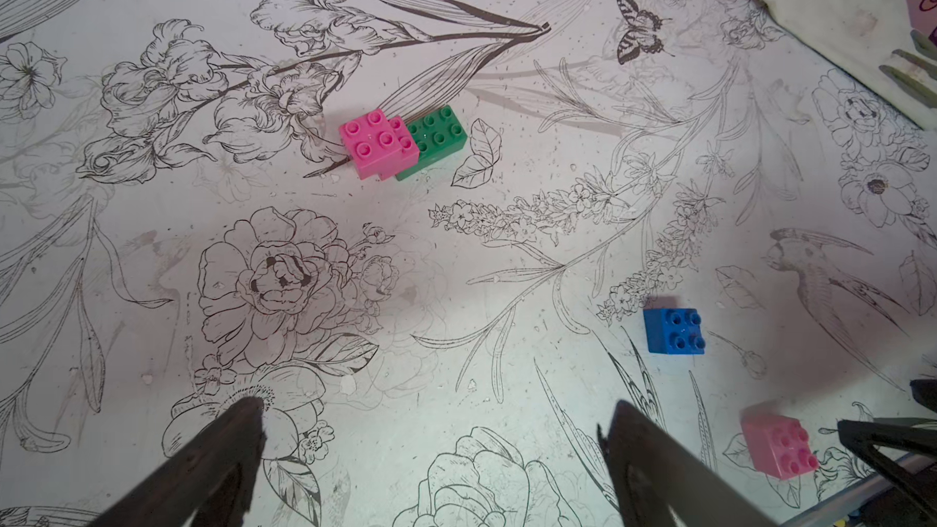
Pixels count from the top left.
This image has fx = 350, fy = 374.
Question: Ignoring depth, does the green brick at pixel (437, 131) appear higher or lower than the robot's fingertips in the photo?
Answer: Higher

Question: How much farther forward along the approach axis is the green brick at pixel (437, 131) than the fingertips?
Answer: 21.6cm

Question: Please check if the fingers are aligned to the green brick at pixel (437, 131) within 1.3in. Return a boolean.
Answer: True

